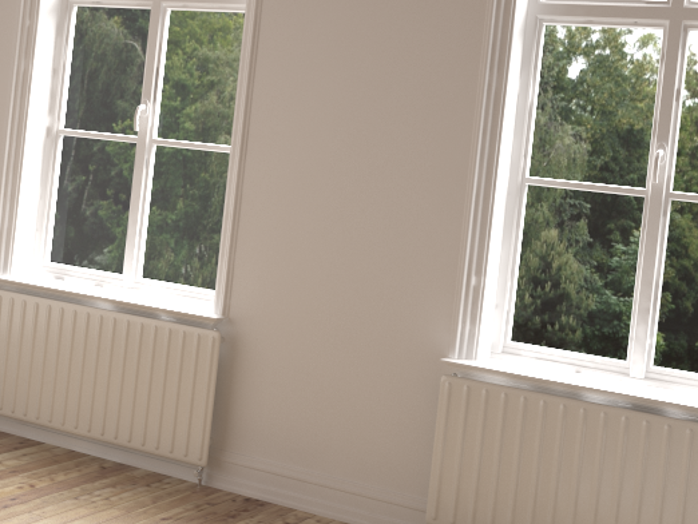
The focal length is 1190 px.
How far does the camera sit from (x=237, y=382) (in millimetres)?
4671

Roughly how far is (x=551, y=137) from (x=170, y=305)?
1664 millimetres

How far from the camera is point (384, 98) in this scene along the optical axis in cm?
437

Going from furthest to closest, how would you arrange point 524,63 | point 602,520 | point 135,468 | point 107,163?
point 107,163
point 135,468
point 524,63
point 602,520

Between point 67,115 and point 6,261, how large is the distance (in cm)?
71

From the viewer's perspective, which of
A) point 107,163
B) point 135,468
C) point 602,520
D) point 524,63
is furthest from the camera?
point 107,163

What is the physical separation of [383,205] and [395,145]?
8.9 inches

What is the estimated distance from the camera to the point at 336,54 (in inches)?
175

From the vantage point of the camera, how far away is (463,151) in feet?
13.9

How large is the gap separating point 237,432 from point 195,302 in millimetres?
599

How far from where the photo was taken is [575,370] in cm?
428

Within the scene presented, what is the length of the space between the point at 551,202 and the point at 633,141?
362 millimetres

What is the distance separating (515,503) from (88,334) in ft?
6.14

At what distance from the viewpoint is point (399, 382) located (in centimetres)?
438

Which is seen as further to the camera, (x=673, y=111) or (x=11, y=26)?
(x=11, y=26)

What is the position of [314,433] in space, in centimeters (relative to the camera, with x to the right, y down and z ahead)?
(-13, 64, 453)

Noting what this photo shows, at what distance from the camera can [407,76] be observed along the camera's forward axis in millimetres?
4333

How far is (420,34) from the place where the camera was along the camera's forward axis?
4307 mm

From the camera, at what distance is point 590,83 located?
4258mm

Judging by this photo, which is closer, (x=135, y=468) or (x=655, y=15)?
(x=655, y=15)

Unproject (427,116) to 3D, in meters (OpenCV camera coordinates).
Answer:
(0.28, -0.53, 4.30)

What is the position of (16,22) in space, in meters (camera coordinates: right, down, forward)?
(-1.47, -1.06, 5.11)

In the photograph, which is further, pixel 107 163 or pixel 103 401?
pixel 107 163
